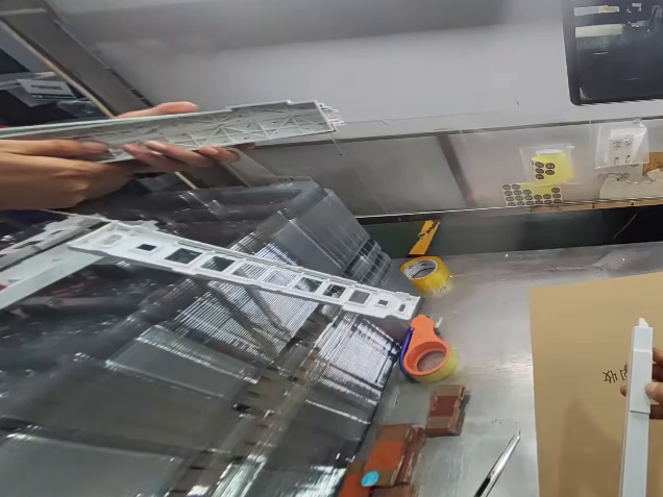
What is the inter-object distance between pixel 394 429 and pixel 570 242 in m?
1.161

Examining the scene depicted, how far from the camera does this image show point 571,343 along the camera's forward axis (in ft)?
1.907

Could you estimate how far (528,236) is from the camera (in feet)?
5.344

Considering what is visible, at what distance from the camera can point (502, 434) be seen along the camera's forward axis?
558 mm

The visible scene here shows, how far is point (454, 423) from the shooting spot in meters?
0.598

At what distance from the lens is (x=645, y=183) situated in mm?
504

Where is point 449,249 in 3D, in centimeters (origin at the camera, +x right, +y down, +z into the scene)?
(55.8, 3.1, 202.6)

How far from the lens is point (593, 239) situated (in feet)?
3.977

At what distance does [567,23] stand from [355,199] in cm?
65.3

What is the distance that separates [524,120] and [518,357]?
0.618 m

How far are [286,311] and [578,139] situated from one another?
1.928 feet

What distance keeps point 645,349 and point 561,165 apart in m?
0.491

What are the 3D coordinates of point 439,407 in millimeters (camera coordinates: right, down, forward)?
(155, 357, 620)

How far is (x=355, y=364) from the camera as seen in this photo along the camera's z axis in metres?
0.697

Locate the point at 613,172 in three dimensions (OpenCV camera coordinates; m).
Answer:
(0.498, -0.199, 0.525)

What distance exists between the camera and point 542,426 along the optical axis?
1.701ft

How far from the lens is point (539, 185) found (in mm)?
632

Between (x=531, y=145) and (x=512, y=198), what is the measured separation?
18.4 cm
